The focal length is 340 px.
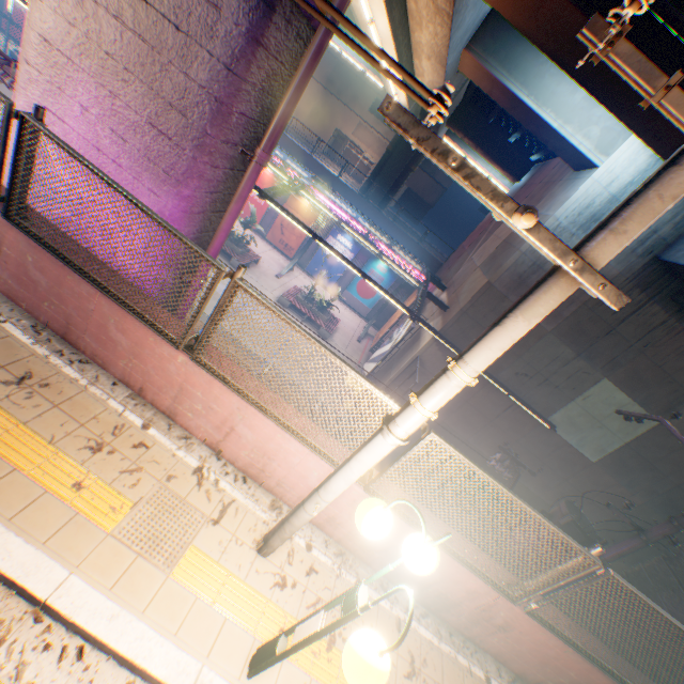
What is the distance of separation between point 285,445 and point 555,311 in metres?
13.0

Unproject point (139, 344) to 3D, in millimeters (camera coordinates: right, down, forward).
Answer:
(-2397, 32, 4047)

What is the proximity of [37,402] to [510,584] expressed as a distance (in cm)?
574

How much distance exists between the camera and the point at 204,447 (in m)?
4.40

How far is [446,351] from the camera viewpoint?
1488cm

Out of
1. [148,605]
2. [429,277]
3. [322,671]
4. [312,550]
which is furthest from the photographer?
[429,277]

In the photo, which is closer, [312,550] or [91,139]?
[312,550]

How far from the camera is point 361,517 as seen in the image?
8.14 ft

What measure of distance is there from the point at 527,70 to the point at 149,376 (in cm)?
1390

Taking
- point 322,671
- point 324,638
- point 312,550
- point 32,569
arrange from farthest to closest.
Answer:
point 312,550
point 324,638
point 322,671
point 32,569

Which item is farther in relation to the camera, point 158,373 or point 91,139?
point 91,139

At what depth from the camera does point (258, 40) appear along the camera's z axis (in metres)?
4.12

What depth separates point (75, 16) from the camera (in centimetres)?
438

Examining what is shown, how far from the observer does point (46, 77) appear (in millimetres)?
4766

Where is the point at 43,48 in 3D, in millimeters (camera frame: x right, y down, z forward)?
(-4043, -3971, 4629)

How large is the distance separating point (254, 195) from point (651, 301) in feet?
80.3

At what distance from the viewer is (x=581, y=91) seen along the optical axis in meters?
10.7

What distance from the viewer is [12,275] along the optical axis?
4.09 m

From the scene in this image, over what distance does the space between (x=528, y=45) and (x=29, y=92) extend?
42.7ft

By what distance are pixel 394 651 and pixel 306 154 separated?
2659 centimetres

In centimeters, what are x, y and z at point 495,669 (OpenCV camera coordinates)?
(208, 443, 463)

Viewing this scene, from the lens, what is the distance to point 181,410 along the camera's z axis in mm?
4305

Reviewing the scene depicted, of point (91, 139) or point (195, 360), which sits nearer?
point (195, 360)
